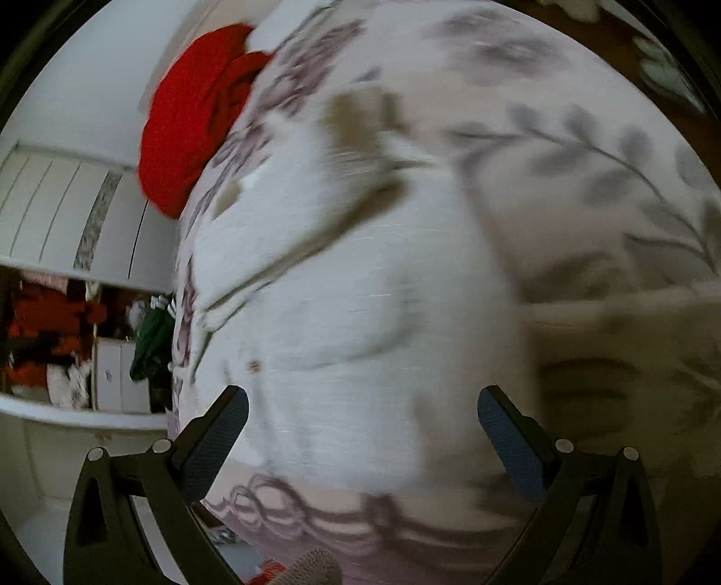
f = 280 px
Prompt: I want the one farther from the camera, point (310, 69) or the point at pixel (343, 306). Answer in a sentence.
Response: Comparing the point at pixel (343, 306) and point (310, 69), the more distant object is point (310, 69).

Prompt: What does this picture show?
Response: It shows a gripper's two dark fingers over a white garment spread on a floral-patterned bed cover.

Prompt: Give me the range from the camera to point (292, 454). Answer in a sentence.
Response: From the viewpoint of this photo, point (292, 454) is 22.4 cm away.

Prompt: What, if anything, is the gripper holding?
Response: The gripper's fingers are wide apart and nothing is held between them.

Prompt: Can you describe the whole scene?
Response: A wide-angle view looks down at a white garment laid out on a bed with a pale, floral-patterned cover, with a bunched red cloth near the top left. At the left is a white wardrobe or cabinet, with red, white and dark green clothes or fabric on its open shelves. Two dark gripper fingers reach in from the bottom of the picture.

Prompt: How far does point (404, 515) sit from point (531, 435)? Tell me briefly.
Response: distance from point (531, 435) to point (404, 515) is roughly 15.1 cm

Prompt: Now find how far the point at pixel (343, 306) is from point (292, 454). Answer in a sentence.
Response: The vector from point (292, 454) to the point at pixel (343, 306) has a length of 14.9 cm.

